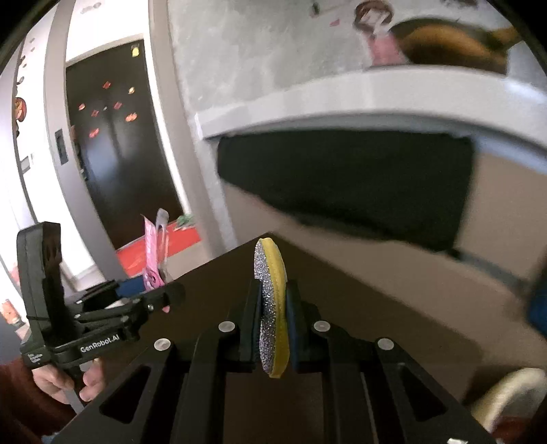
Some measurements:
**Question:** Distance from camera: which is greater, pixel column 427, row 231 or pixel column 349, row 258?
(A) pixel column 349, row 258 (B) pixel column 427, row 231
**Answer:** A

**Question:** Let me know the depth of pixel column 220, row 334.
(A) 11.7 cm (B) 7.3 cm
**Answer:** B

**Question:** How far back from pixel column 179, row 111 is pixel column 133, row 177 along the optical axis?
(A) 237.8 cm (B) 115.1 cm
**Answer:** B

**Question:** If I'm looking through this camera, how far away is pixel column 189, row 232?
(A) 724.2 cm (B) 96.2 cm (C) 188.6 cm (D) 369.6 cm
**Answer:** C

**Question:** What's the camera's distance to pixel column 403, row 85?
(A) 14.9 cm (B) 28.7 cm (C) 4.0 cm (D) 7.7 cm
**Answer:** A

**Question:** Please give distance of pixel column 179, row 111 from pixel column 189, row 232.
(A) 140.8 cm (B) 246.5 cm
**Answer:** A

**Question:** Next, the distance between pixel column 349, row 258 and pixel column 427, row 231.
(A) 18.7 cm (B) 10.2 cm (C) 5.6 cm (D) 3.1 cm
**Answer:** A

